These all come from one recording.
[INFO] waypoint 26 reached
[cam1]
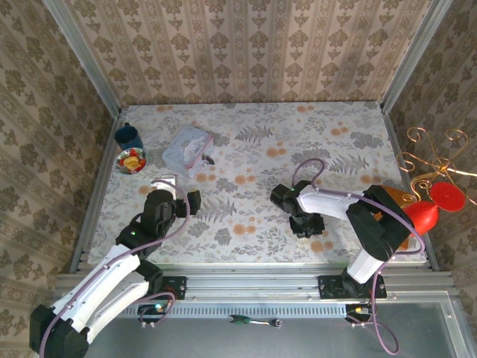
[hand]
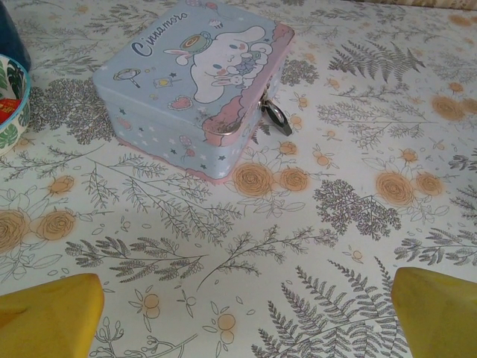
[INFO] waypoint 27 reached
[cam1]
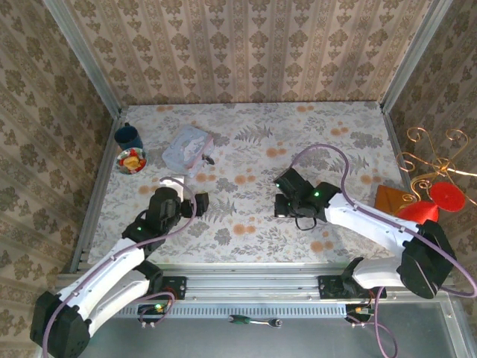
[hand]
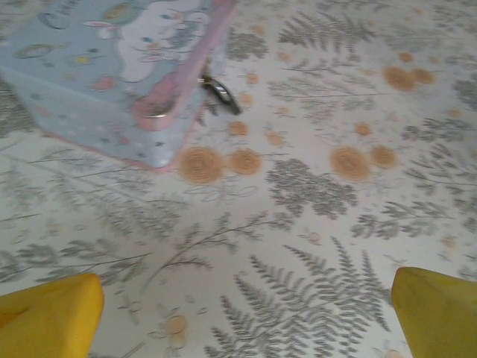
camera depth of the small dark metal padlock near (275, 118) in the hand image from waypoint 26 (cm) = 29.6
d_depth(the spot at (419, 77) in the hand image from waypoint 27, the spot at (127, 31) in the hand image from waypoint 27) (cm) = 15.9
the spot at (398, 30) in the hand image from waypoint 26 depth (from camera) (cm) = 47.8
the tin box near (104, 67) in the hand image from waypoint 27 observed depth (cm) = 20.2
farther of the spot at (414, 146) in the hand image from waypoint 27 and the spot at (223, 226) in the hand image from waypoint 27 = spot at (414, 146) in the hand image from waypoint 27
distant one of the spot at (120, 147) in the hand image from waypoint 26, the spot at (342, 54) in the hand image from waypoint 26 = spot at (342, 54) in the hand image from waypoint 26
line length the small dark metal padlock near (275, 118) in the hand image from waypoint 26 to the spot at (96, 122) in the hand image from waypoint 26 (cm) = 18.8
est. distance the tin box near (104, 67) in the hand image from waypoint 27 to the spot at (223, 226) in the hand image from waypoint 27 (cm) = 14.6
